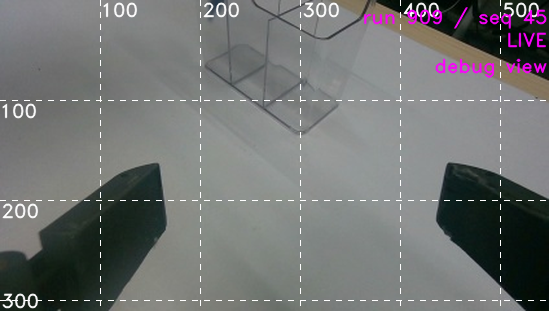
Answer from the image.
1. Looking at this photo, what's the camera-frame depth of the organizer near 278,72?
about 20.1 centimetres
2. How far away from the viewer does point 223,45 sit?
about 23.2 centimetres
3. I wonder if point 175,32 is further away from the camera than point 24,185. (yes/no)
yes
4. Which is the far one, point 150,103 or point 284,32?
point 150,103
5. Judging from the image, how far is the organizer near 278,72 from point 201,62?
about 11.2 centimetres
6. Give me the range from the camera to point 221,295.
about 15.5 centimetres
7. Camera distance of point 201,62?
about 27.7 centimetres
